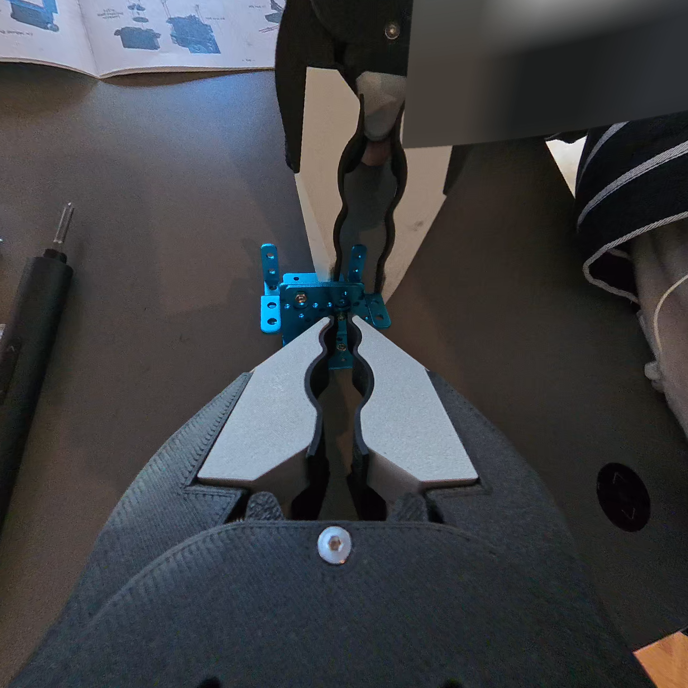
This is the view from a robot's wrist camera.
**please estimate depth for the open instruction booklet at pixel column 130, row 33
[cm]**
21.2 cm

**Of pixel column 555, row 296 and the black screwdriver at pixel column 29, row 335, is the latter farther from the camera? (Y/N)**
N

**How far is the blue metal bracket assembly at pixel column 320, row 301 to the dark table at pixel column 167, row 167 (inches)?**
5.7 in

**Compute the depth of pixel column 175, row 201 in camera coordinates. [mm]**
178 mm

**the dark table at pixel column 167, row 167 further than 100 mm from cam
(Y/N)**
Y

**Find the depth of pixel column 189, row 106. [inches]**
8.0 in

